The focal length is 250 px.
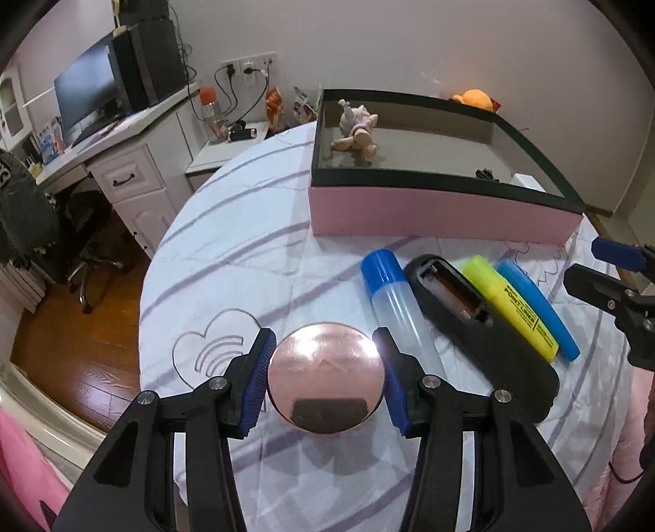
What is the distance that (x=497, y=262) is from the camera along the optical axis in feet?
0.567

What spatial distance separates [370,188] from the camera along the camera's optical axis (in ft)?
0.526

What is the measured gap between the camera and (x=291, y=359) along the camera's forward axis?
0.089 meters

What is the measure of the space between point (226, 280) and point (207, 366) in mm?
62

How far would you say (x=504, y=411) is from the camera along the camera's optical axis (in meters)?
0.052

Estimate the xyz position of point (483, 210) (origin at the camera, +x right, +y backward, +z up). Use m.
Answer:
(0.126, -0.164, 0.046)

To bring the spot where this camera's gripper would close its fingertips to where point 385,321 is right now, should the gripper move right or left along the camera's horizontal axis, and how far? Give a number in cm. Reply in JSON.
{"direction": "right", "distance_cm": 3.6}

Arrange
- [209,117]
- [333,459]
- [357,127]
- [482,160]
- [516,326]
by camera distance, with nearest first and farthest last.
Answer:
1. [333,459]
2. [516,326]
3. [357,127]
4. [482,160]
5. [209,117]

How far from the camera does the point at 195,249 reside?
18.9cm

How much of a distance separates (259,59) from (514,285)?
3.828ft

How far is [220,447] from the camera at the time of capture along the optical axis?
1.93 inches

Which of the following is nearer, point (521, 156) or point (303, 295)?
point (303, 295)

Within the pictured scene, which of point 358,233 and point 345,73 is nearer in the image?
point 358,233

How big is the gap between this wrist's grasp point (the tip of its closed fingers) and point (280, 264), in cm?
6.7

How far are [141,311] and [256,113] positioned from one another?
3.646ft

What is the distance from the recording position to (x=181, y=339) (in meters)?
0.142

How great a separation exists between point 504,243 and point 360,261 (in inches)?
5.50

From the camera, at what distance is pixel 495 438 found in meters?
0.046

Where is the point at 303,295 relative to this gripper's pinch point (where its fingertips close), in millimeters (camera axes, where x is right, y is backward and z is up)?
(-11, -31, 18)

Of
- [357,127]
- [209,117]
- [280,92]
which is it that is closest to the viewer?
[357,127]

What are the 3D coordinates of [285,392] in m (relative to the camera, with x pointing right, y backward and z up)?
(-0.013, -0.084, -0.045)

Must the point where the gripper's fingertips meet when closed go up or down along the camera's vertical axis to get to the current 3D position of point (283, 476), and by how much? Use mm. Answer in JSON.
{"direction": "down", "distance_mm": 71}

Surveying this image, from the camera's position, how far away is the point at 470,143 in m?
0.298

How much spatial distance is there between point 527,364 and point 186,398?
183mm

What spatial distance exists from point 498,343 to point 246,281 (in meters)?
0.171

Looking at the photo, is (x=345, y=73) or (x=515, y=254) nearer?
(x=515, y=254)

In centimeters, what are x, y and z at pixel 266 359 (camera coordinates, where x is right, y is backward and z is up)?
(-2.2, -9.5, -3.6)
